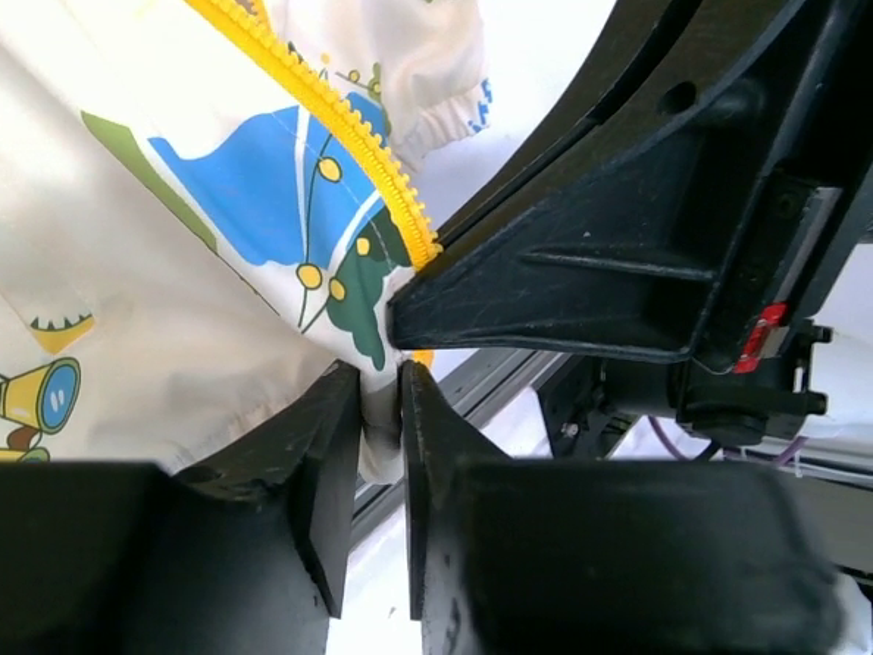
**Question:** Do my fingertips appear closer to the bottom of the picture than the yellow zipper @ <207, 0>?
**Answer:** Yes.

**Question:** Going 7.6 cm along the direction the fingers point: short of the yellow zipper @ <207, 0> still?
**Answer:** No

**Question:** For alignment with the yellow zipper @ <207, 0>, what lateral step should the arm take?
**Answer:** Probably 38 mm to the left.

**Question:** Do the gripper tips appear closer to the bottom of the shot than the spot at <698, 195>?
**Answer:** Yes.

